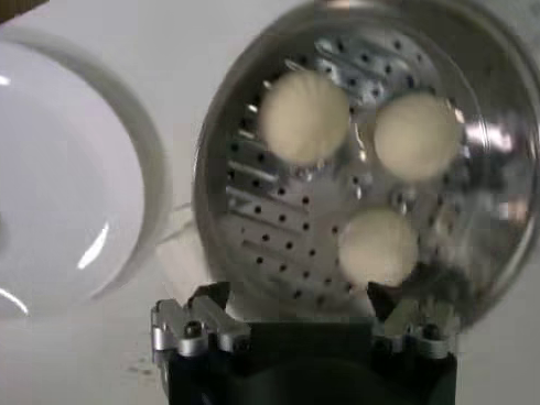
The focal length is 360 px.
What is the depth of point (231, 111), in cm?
30.4
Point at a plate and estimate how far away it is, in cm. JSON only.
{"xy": [32, 160], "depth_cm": 41.8}
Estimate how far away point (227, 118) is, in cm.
30.5
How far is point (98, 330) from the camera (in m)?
0.486
